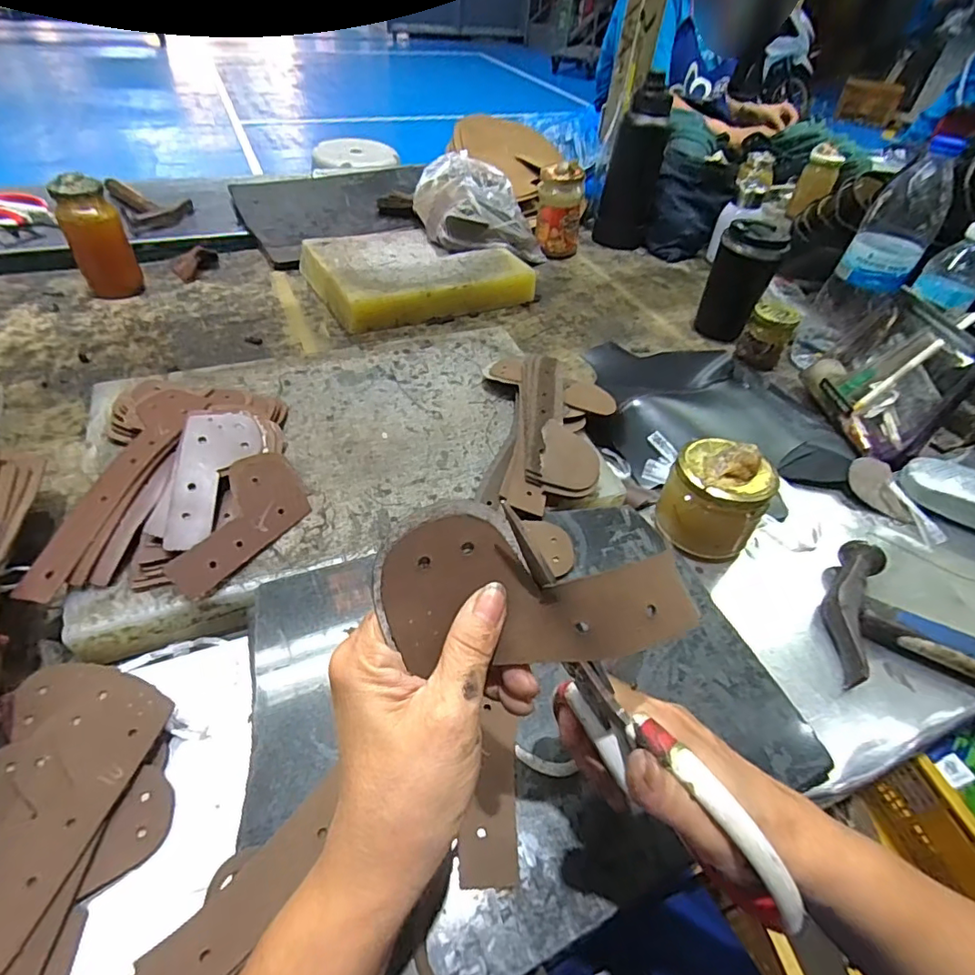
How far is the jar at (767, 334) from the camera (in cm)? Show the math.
Endpoints: (784, 304), (751, 368)
True span ≈ 9.7 cm
Apparent span = √((784 - 751)² + (368 - 304)²) = 72 px
Focal length ≈ 540 px
Distance = focal length × true span / apparent span = 540 × 9.7 / 72 = 72.8 cm
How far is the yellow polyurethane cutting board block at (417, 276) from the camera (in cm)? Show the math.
Endpoints: (314, 293), (533, 267)
True span ≈ 33.4 cm
Apparent span = √((533 - 314)² + (293 - 267)²) = 221 px
Distance = focal length × true span / apparent span = 540 × 33.4 / 221 = 81.6 cm
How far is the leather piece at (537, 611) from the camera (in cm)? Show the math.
Endpoints: (374, 597), (677, 566)
True span ≈ 12.0 cm
Apparent span = √((677 - 374)² + (597 - 566)²) = 305 px
Distance = focal length × true span / apparent span = 540 × 12.0 / 305 = 21.2 cm
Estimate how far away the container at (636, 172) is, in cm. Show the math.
Endpoints: (657, 72), (615, 249)
True span ≈ 32.1 cm
Apparent span = √((657 - 615)² + (249 - 72)²) = 182 px
Distance = focal length × true span / apparent span = 540 × 32.1 / 182 = 95.2 cm
